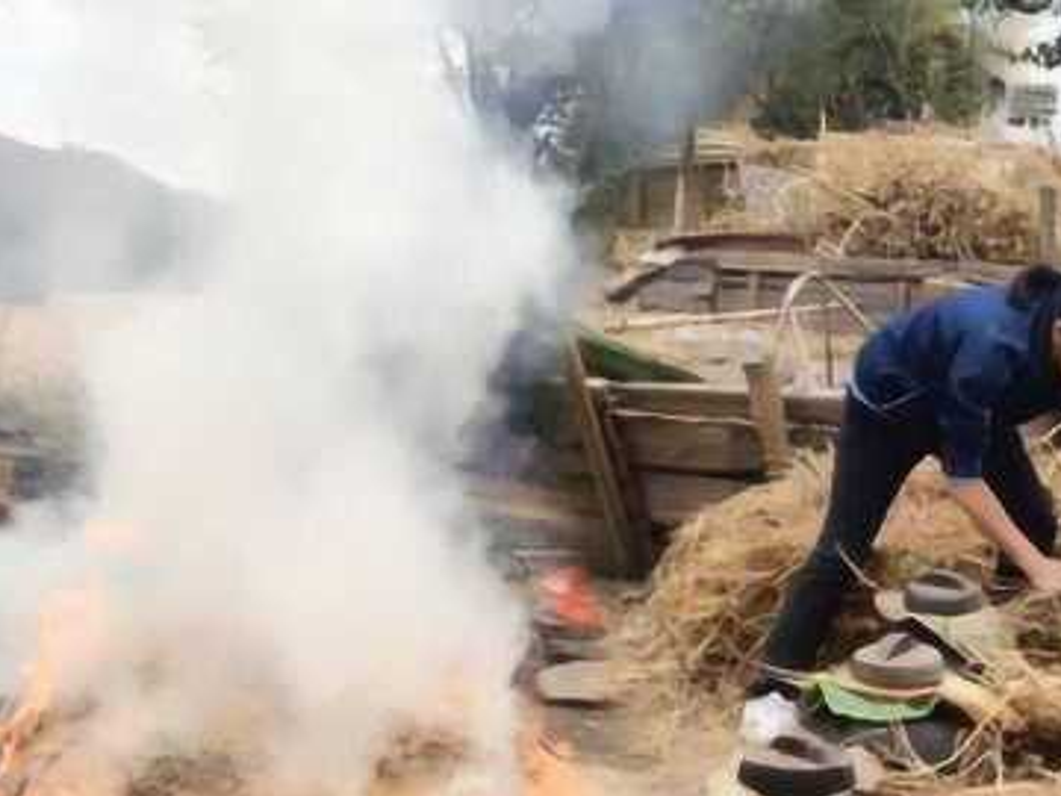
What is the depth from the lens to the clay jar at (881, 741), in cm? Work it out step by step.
Edges: (815, 729), (969, 730)
Physical span across the line of sight ≈ 35.9 cm
Span in the image = √((969 - 815)² + (730 - 729)²) = 154 px
Focal length ≈ 1770 px
Depth = focal length · physical span / span in the image = 1770 · 35.9 / 154 = 412.6 cm
